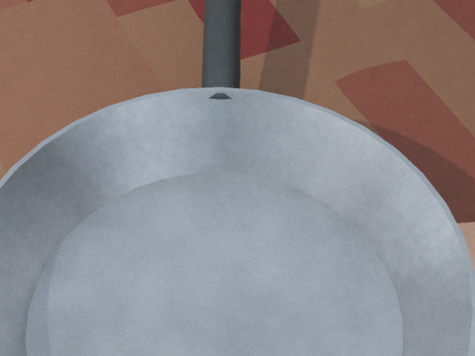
Estimate the camera's range to the spot at pixel column 332, row 251.
Answer: about 443 millimetres
So which is further, the spot at pixel column 400, row 139 or the spot at pixel column 52, row 155?
Answer: the spot at pixel column 400, row 139
Could you work out the distance between the spot at pixel column 174, row 259 and the spot at pixel column 99, row 236?
Answer: about 42 millimetres
